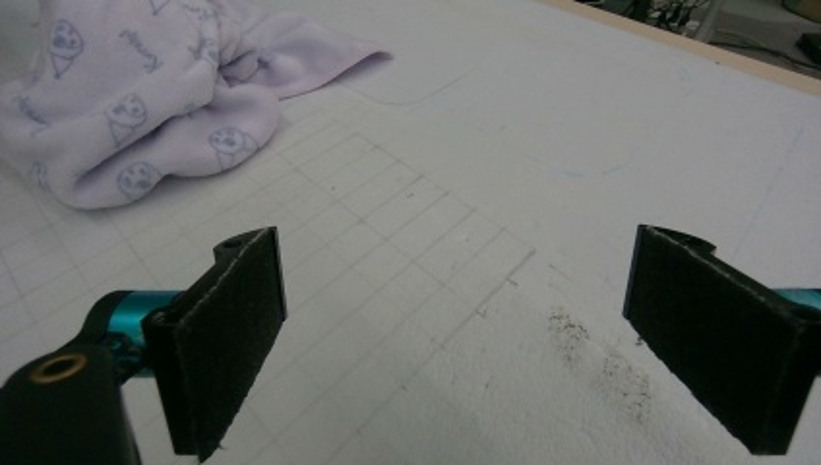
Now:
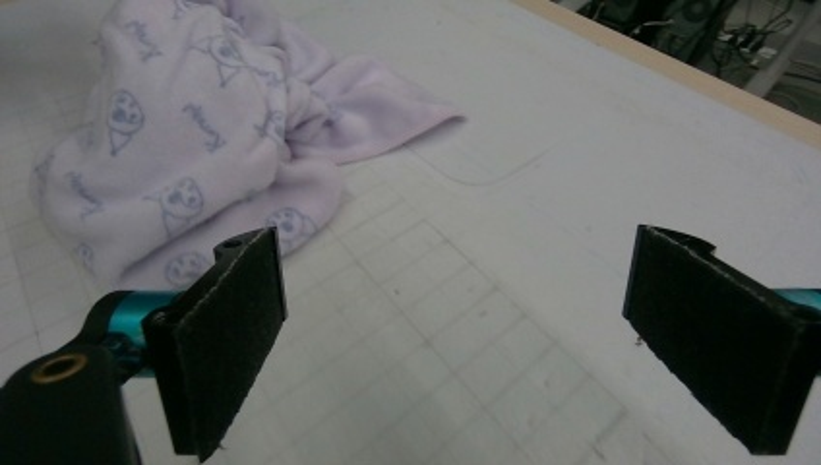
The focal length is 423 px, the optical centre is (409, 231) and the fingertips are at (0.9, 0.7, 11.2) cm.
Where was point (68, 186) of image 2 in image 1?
[17, 109]
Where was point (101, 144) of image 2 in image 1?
[45, 68]
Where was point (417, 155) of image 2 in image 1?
[348, 88]
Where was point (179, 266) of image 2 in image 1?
[130, 175]
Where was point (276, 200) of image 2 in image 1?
[217, 120]
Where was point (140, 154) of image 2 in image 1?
[83, 75]
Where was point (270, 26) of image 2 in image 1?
out of view
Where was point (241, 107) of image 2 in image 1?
[174, 32]
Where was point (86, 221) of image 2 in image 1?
[36, 137]
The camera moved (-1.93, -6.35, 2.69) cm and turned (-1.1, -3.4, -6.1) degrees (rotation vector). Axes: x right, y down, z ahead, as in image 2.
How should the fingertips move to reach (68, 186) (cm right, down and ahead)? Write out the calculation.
In image 1: (17, 109)
Lens distortion: small
Corrected for the turn = (17, 109) rotated by (1.1, 3.4, 6.1) degrees = (74, 68)
Shift in y = 68 - 186 = -118 px
Pixels from centre = 68 - 231 = -163 px
Depth = (focal length · move down - pixels from centre · move ahead) / shift = (423 · (-6.35) - (-163) · 2.69) / (-118) = (-2686.05 - (-438.47)) / (-118) = -2247.58 / (-118) = 19.0 cm
Right of the camera ≈ -15.5 cm
Down from the camera ≈ -2.1 cm
From the fingertips = (right, down, depth) - fingertips = (-15.5, -2.1, 19.0) - (0.9, 0.7, 11.2) = (-16.4, -2.8, 7.8) cm
Would the fingertips close on that exact spot? no
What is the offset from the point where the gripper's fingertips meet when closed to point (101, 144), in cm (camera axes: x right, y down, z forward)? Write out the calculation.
In image 1: (45, 68)
Lens distortion: small
Corrected for the turn = (45, 68) rotated by (1.1, 3.4, 6.1) degrees = (102, 31)
Shift in y = 31 - 144 = -113 px
Pixels from centre = 31 - 231 = -200 px
Depth = (focal length · move down - pixels from centre · move ahead) / shift = (423 · (-6.35) - (-200) · 2.69) / (-113) = (-2686.05 - (-538)) / (-113) = -2148.05 / (-113) = 19.0 cm
Right of the camera ≈ -14.0 cm
Down from the camera ≈ -4.0 cm
From the fingertips = (right, down, depth) - fingertips = (-14.0, -4.0, 19.0) - (0.9, 0.7, 11.2) = (-14.9, -4.7, 7.8) cm
Would the fingertips close on that exact spot? no
